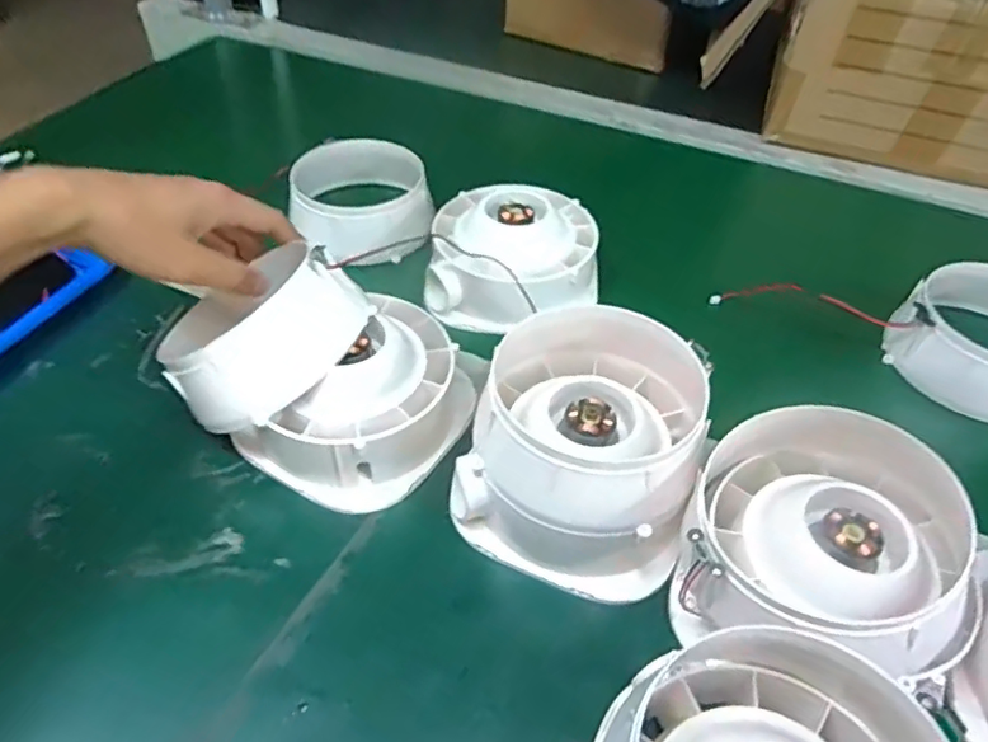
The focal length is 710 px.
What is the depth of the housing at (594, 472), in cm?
40.6
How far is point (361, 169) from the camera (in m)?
0.58
